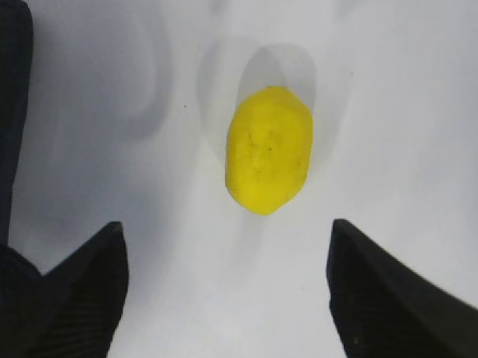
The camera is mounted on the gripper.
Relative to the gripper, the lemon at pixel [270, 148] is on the right.
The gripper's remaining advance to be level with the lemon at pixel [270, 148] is 3.1 in.
